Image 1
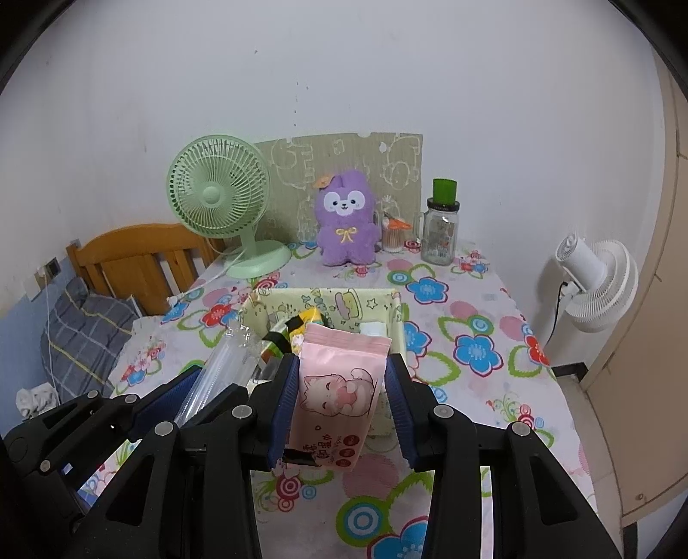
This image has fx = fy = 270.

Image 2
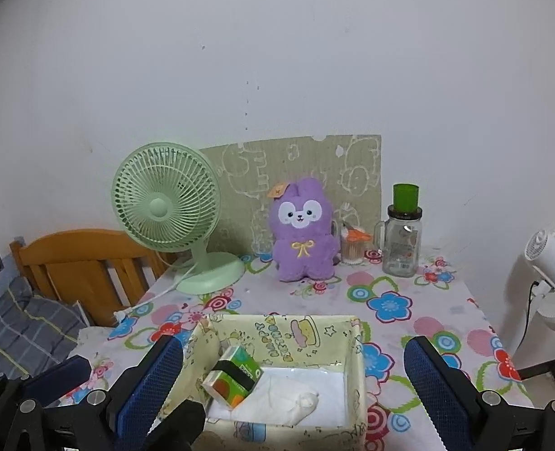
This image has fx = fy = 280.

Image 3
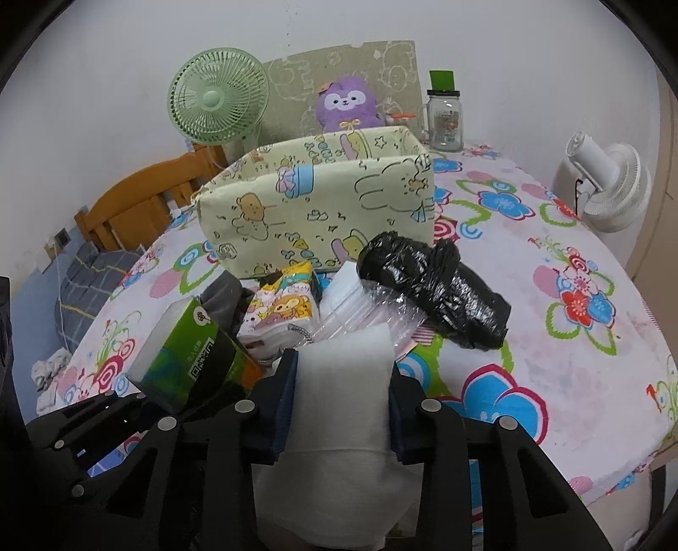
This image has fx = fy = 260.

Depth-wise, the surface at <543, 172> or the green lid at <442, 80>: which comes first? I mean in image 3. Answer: green lid at <442, 80>
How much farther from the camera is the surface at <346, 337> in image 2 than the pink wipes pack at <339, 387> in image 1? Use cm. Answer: 19.0
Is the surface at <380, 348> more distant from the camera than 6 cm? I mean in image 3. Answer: Yep.
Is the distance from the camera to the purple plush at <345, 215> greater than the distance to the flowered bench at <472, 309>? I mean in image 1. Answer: Yep.
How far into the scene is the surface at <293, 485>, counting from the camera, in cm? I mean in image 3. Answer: 7.8
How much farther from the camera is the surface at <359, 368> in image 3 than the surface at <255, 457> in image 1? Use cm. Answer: 3.7
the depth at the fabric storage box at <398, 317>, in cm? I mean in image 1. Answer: 28.3
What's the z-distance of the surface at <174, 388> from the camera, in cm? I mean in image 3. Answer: 9.7
